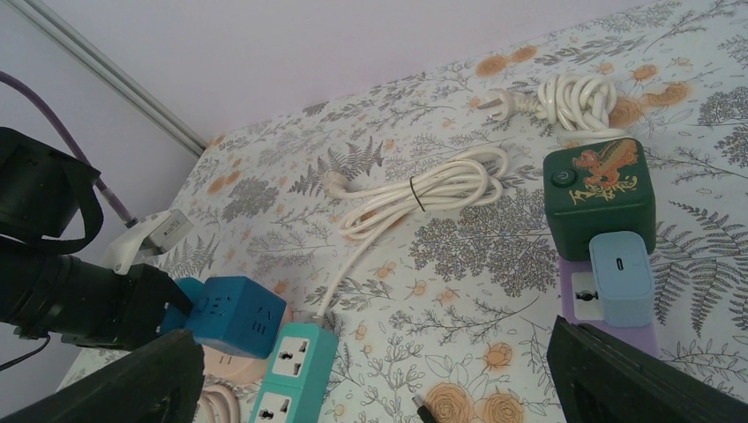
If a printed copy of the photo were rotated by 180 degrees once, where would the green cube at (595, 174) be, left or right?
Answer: Left.
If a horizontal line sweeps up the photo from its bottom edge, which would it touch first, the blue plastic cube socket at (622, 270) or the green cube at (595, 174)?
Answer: The blue plastic cube socket.
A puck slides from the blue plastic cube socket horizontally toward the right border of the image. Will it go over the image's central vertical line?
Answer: No.
